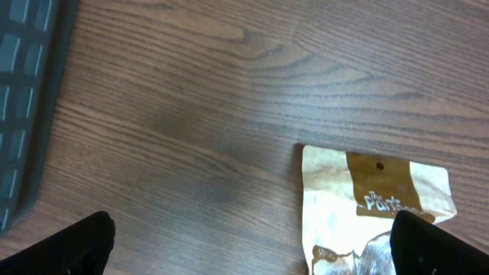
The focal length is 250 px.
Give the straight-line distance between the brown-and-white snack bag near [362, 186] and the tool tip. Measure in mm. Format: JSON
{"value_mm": 186}
